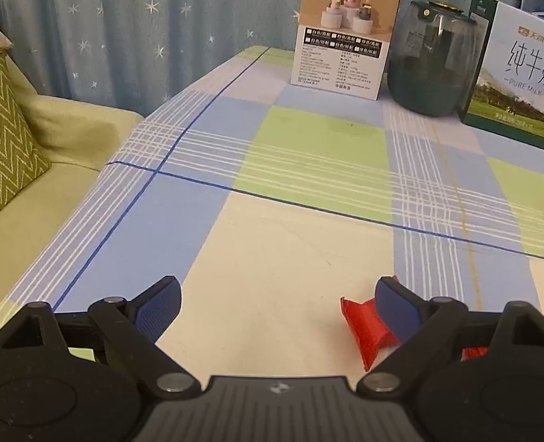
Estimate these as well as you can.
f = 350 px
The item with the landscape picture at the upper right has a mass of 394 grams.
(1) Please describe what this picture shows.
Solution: The picture shows black gripper fingers over a surface covered in a blue, green and cream plaid pattern, with a small red object near the fingers, several items at the far edge and yellowish-green seating to the left.
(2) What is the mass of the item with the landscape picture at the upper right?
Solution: Its mass is 394 grams.
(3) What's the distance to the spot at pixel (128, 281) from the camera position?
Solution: around 23.8 cm
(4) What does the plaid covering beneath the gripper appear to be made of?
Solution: It appears to be made of woven fabric.
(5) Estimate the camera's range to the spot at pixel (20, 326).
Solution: around 7.4 cm
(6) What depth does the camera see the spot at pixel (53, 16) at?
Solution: around 75.5 cm
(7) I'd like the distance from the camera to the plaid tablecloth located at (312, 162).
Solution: around 35.9 cm
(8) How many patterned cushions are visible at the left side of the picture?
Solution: One cushion.
